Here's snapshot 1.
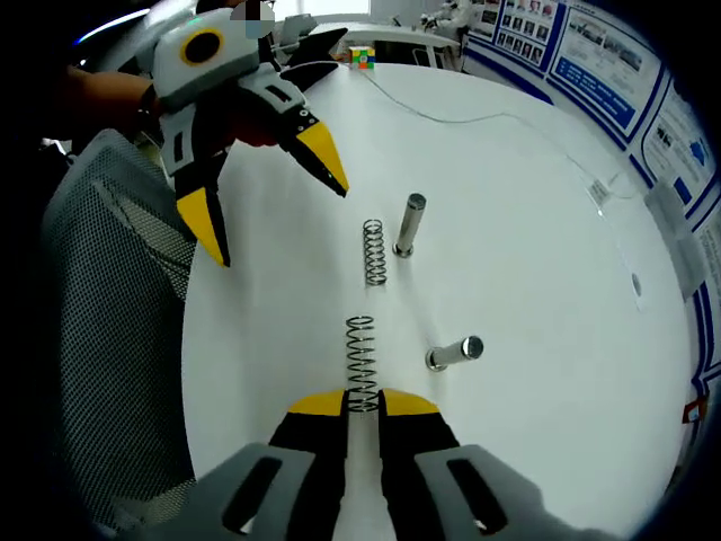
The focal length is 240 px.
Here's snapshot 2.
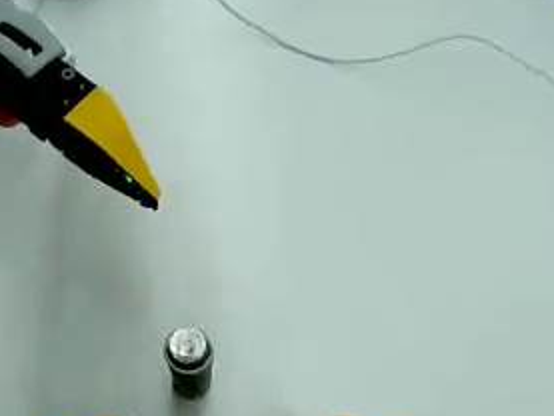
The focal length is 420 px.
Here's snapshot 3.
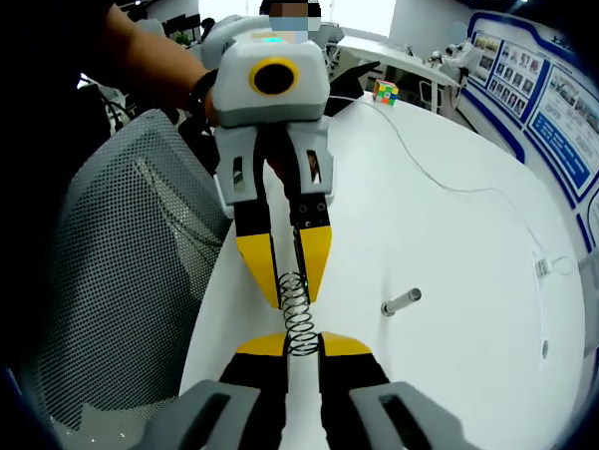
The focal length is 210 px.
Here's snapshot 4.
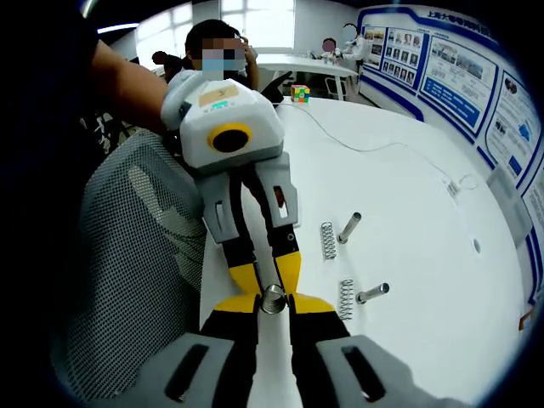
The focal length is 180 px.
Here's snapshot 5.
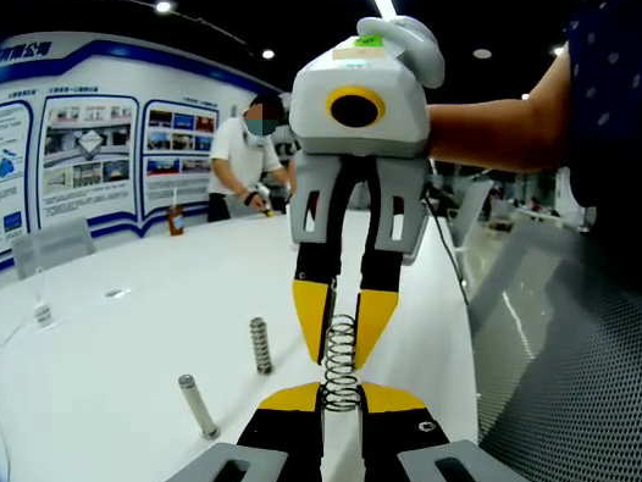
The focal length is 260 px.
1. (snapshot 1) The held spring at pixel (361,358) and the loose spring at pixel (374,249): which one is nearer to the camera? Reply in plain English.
The held spring is in front.
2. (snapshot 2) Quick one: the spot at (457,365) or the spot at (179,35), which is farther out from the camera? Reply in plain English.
The spot at (179,35) lies farther out.
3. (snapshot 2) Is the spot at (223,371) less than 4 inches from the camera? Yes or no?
no
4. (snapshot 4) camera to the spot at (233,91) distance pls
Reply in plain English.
The depth is 3.6 inches.
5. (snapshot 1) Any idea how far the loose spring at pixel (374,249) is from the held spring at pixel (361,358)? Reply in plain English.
~3.4 inches
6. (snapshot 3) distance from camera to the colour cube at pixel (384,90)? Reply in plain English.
Depth: 18.0 inches.
